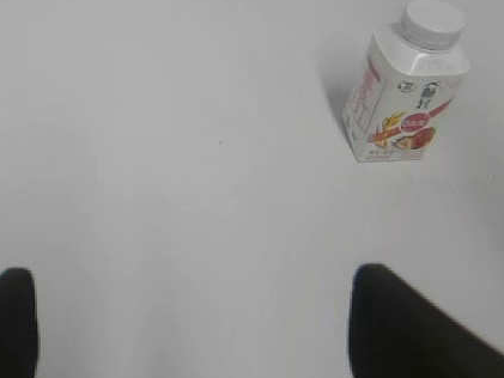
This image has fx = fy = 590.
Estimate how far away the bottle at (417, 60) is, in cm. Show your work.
Actual span ~ 12.5 cm
Endpoints: (378, 161), (440, 2)
Span in pixels = sqrt((440 - 378)**2 + (161 - 2)**2) = 171 px
Depth = focal length * actual span / span in pixels = 590 * 12.5 / 171 = 43.1 cm
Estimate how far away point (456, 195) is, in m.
0.439
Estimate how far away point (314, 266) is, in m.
0.394
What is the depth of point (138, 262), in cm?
39.1
